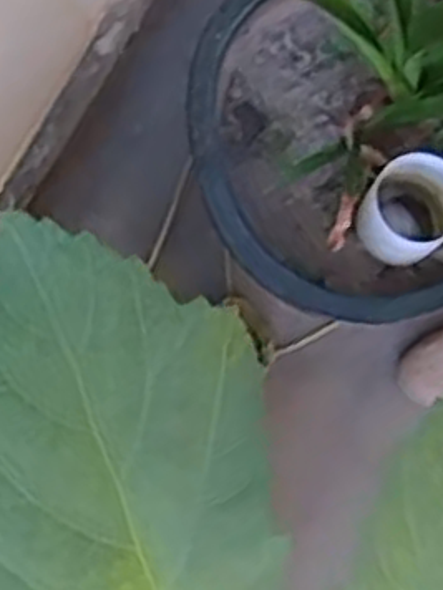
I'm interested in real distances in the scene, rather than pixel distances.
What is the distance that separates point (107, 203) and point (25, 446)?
1201 mm

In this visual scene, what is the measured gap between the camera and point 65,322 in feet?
0.646

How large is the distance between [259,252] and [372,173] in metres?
0.156

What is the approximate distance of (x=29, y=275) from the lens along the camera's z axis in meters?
0.196

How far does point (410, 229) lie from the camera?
1.182 meters

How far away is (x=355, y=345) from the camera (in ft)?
4.393

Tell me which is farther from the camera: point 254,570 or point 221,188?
point 221,188

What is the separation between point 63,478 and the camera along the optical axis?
0.653ft

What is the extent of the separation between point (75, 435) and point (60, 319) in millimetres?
22

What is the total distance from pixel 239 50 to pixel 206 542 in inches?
44.18

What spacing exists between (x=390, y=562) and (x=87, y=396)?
0.069m

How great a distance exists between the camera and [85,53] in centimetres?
123.0

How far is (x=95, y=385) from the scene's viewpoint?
199 mm

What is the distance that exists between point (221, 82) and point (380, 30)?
7.84 inches

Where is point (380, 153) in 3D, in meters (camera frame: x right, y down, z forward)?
(0.179, -0.159, 1.175)

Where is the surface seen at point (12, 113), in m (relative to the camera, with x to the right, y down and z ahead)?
(-0.229, -0.201, 1.179)

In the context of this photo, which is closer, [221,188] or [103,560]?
[103,560]

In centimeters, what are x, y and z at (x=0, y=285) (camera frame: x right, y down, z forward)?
(-4.0, -0.2, 19.5)

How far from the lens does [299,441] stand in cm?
128.8

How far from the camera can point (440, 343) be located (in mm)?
1310
